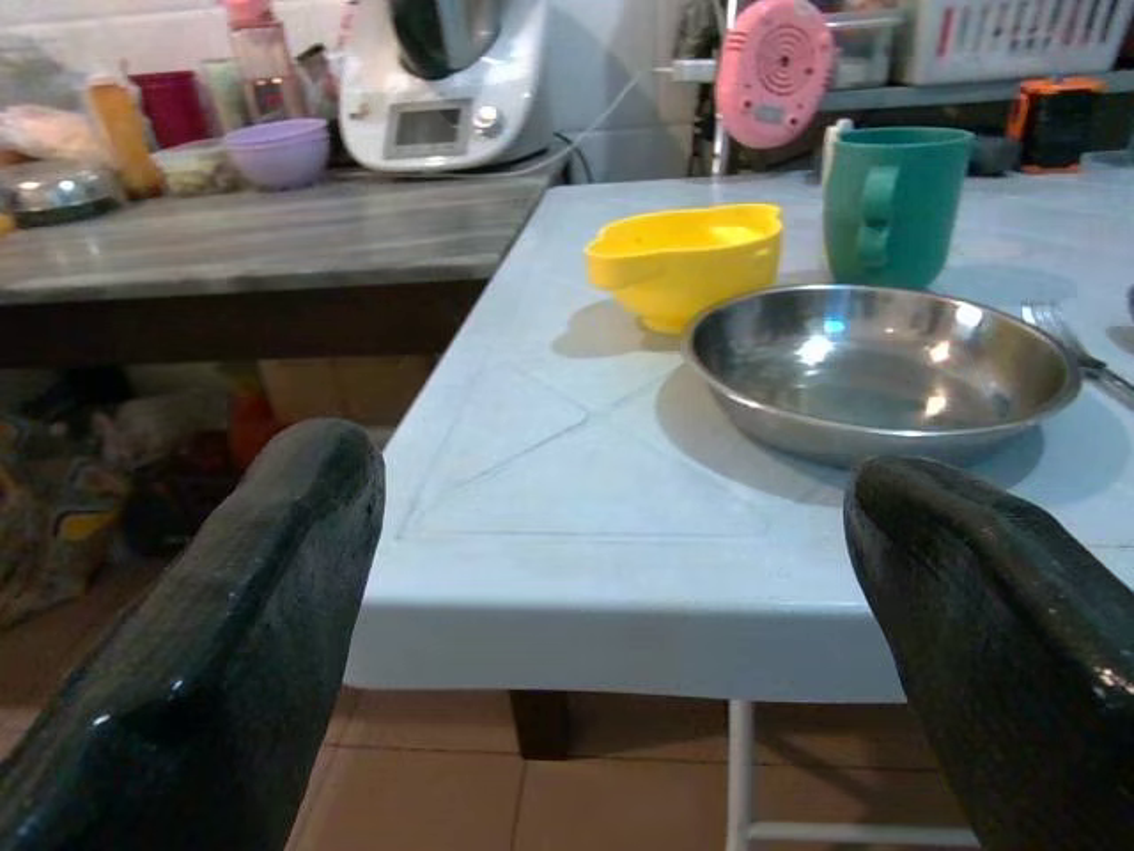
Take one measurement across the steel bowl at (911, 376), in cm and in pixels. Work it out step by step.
Physical size ≈ 14.3 cm
Edges: (702, 376), (1079, 376)
Size in the image = 1079 - 702 = 377 px
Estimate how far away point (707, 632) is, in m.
0.227
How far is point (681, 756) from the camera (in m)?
0.959
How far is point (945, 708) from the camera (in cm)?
7.8
